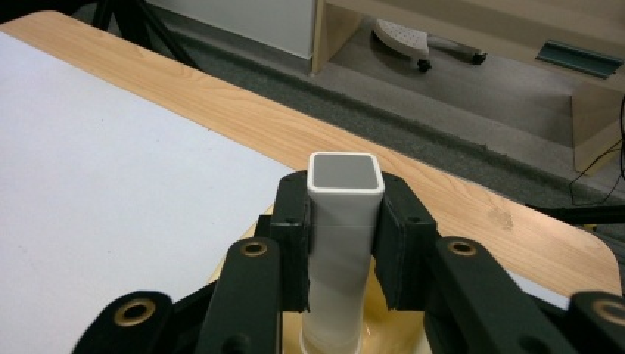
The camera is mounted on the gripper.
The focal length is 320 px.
Of the point at (x=404, y=276) and the point at (x=529, y=31), the lower depth value goes to the point at (x=404, y=276).
The actual distance between the point at (x=258, y=58) and the point at (x=529, y=31) is close to 111.7 cm.
The camera sees the point at (x=103, y=192) at a depth of 26.9 cm.
The camera depth at the point at (x=357, y=295) is 11.1 cm.
The point at (x=143, y=70) sits deeper in the scene than the point at (x=338, y=162), by 31.2 cm.
